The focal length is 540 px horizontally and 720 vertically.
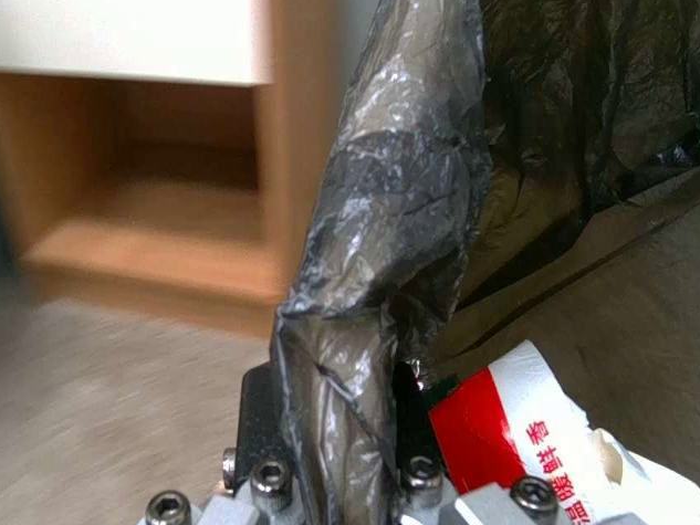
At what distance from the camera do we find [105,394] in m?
0.595

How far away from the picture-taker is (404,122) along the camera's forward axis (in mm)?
121

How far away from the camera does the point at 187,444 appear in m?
0.554

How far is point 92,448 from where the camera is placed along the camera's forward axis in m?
0.545

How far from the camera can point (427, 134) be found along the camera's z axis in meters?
0.122

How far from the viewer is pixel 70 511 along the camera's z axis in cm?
49.2

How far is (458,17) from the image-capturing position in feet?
0.431
